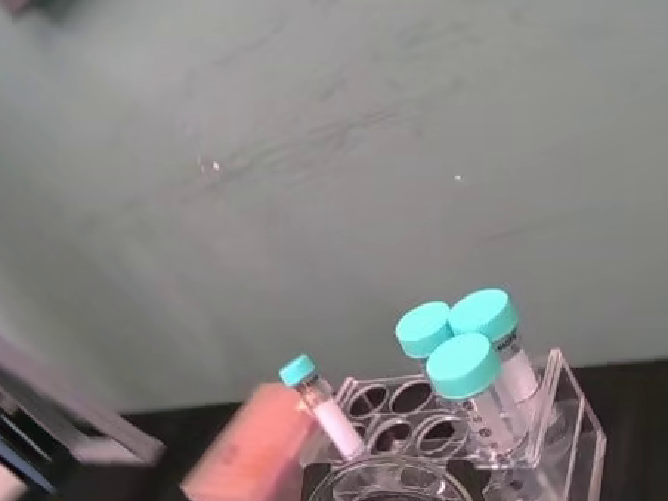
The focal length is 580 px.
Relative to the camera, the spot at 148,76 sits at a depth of 0.792 meters.
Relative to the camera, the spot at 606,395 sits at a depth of 0.366 meters.
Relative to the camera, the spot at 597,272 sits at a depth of 0.672 meters.
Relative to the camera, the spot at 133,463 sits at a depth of 0.639 meters.
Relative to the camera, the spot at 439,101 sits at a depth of 0.637 meters.
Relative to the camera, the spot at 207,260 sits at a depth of 0.974 meters.
